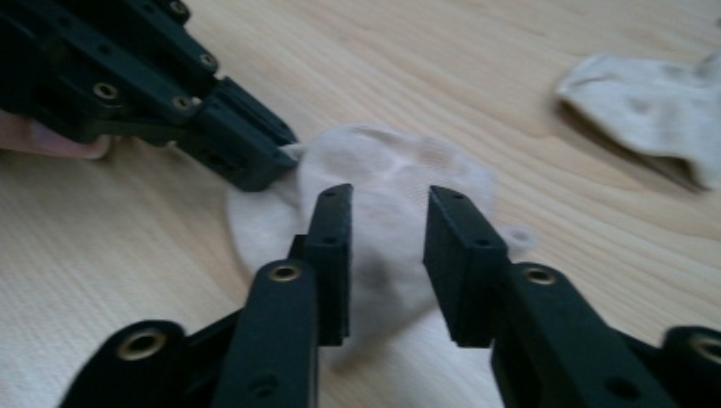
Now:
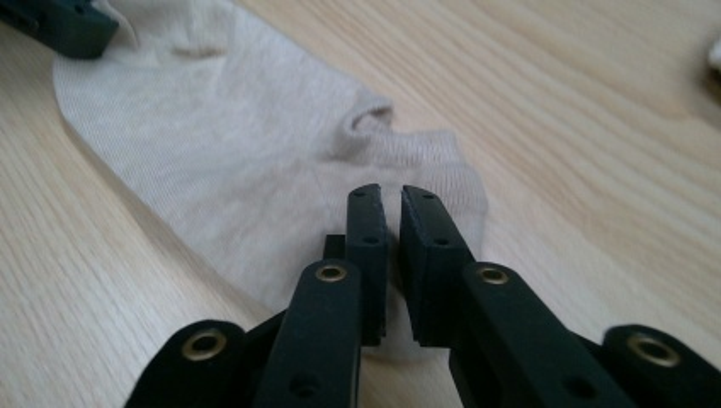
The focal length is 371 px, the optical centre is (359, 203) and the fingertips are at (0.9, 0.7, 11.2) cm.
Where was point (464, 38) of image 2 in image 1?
[379, 85]
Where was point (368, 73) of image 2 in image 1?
[303, 114]
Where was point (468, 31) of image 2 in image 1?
[383, 79]
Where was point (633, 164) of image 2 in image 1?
[510, 170]
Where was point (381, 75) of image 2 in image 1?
[314, 115]
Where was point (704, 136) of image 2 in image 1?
[561, 149]
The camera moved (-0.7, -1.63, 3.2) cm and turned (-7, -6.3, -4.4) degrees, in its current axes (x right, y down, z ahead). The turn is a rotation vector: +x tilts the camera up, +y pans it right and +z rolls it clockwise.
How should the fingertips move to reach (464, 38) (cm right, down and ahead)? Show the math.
Same point in image 1: (379, 85)
Lens distortion: small
Corrected for the turn = (379, 85) rotated by (7, 6.3, 4.4) degrees = (434, 34)
Disparity in x = 434 - 464 = -30 px
Pixels from centre = 434 - 359 = 75 px
Depth = (focal length * move right - pixels from centre * move ahead) / disparity = (371 * (-0.7) - 75 * 3.2) / (-30) = (-259.7 - 240) / (-30) = -499.7 / (-30) = 16.7 cm
Right of the camera = (x - centre x) * depth / focal length = (464 - 359) * 16.7 / 371 = 4.7 cm
Down from the camera = (y - centre y) * depth / focal length = (38 - 203) * 16.7 / 371 = -7.4 cm
Offset = (right, down, depth) - fingertips = (4.7, -7.4, 16.7) - (0.9, 0.7, 11.2) = (3.8, -8.1, 5.5) cm
Is that point where the fingertips would close? no
